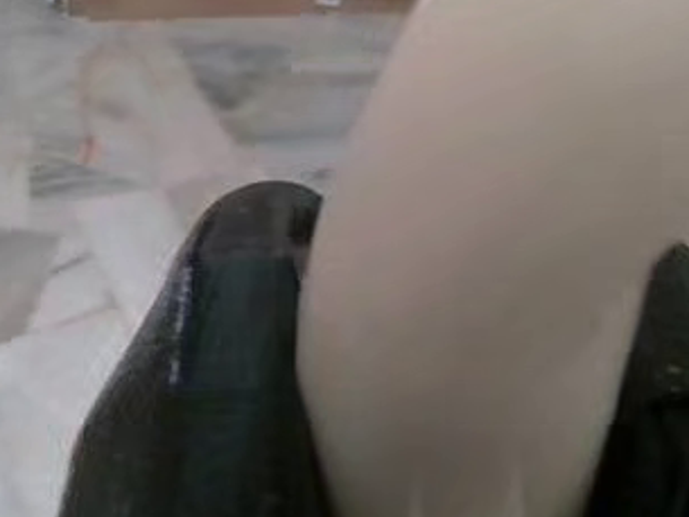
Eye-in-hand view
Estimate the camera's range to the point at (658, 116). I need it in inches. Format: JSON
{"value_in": 2.8}
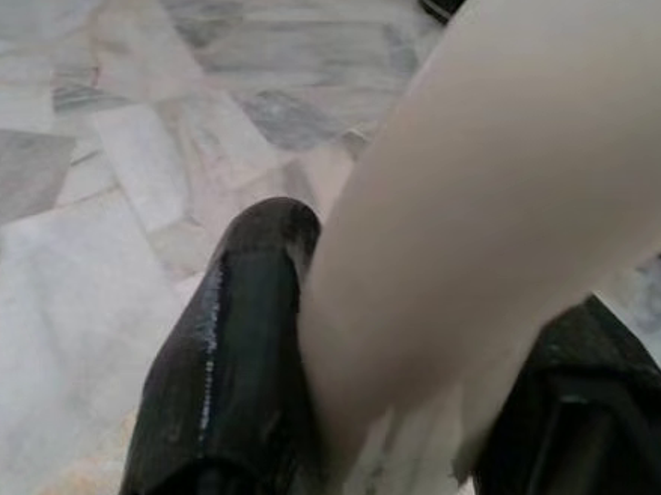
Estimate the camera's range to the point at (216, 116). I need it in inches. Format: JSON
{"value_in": 49.4}
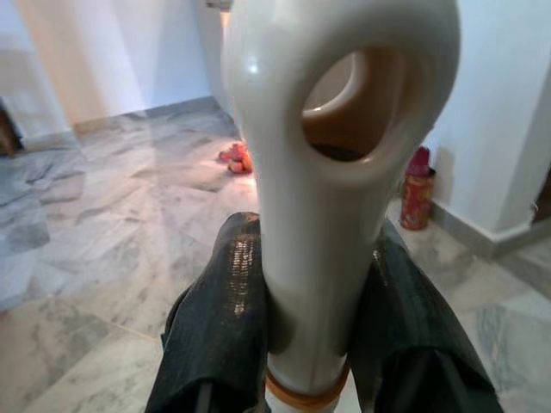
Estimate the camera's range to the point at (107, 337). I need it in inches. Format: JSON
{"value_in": 40.4}
